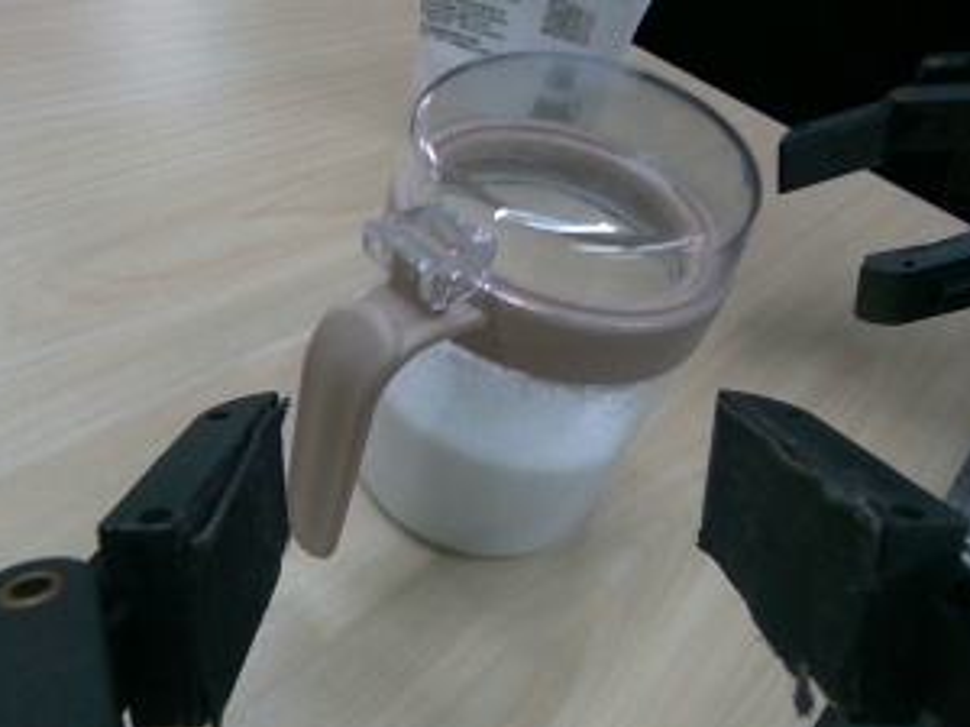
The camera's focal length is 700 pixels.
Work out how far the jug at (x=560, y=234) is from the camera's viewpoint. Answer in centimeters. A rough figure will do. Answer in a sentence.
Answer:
The distance between the lens and the jug at (x=560, y=234) is 14 centimeters.
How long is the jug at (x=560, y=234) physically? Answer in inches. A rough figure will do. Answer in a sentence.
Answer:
The overall length of the jug at (x=560, y=234) works out to 5 inches.
